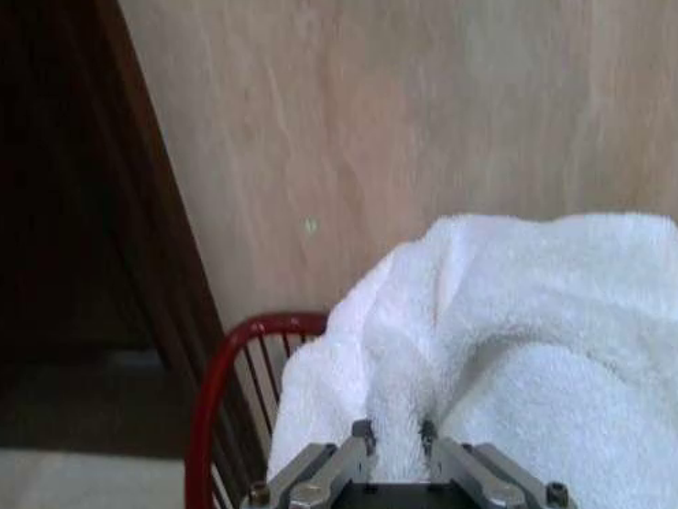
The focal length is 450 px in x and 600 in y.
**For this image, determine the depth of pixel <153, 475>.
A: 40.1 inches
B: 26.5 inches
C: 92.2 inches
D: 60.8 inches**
B

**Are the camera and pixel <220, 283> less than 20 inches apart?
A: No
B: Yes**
B

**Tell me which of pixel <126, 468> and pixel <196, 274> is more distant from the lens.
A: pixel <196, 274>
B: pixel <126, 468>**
B

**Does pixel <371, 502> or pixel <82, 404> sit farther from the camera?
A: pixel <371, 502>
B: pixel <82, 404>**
B

